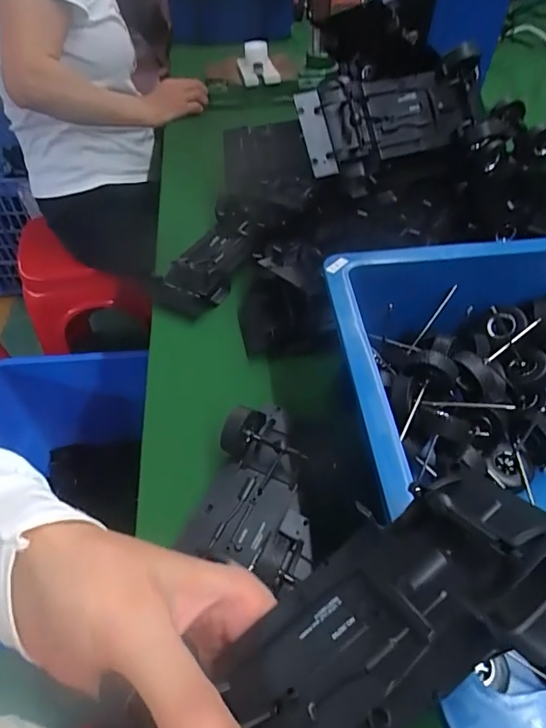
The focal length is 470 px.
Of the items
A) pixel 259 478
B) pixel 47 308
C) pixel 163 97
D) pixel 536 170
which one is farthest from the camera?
pixel 47 308

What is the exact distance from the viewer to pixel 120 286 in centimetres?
107.5

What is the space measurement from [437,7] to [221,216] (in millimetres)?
497

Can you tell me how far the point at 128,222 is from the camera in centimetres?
98.4

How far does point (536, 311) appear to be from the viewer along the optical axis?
399mm

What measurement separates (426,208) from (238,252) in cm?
21.1

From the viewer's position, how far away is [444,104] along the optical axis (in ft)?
1.502

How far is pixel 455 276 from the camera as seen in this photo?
15.34 inches

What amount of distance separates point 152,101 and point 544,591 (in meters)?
0.933

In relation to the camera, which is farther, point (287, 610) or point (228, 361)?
point (228, 361)

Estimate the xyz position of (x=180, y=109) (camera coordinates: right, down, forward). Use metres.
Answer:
(-0.169, -0.464, 0.862)

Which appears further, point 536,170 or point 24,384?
point 24,384

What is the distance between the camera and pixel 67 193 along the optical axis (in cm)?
92.3

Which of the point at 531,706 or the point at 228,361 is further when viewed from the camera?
the point at 228,361

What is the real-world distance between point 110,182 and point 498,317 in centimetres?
80.3

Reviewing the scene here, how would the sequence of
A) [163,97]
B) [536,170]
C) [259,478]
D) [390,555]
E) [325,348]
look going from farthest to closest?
[163,97] → [536,170] → [325,348] → [259,478] → [390,555]

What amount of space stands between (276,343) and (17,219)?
1.420 m

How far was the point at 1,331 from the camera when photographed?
183.0 centimetres

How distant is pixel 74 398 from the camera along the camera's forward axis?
1.053m

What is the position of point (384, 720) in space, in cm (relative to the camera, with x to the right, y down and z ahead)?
(3.3, 10.6, 14.0)

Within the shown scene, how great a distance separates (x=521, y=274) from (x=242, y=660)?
1.172ft

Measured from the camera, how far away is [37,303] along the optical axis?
109.3cm

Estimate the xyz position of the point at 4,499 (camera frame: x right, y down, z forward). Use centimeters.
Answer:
(-12.8, 6.5, 22.5)
